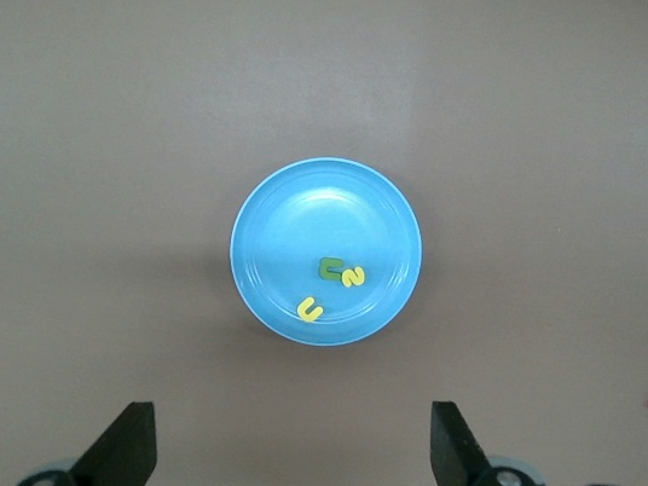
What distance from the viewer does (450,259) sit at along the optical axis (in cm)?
51.8

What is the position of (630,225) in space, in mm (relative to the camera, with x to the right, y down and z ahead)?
(344, -20, 521)

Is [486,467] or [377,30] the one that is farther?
[377,30]

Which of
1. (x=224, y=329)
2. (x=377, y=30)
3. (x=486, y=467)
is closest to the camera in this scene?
(x=486, y=467)

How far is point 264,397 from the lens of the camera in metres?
0.532

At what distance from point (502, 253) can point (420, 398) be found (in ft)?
0.623

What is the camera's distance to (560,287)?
1.733ft

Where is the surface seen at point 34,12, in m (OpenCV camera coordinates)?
(-0.290, -0.231, 0.461)

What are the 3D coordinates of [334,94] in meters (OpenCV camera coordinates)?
(0.011, -0.155, 0.486)

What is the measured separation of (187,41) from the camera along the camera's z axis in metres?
0.472

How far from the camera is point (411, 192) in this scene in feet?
1.656

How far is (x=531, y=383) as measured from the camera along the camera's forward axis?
0.544 meters

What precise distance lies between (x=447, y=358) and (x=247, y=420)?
239mm

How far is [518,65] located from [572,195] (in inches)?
6.03

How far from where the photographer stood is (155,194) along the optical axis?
1.617 ft

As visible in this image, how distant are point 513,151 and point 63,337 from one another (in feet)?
1.739

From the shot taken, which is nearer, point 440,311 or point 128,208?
point 128,208

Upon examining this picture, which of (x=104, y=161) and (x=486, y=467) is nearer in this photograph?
(x=486, y=467)

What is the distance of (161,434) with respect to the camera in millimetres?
533

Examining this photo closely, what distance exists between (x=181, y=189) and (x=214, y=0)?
0.638 feet

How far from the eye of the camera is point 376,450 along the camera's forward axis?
1.798 ft

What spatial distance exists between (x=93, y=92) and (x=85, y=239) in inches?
6.05

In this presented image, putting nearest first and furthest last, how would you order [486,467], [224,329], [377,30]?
[486,467]
[377,30]
[224,329]
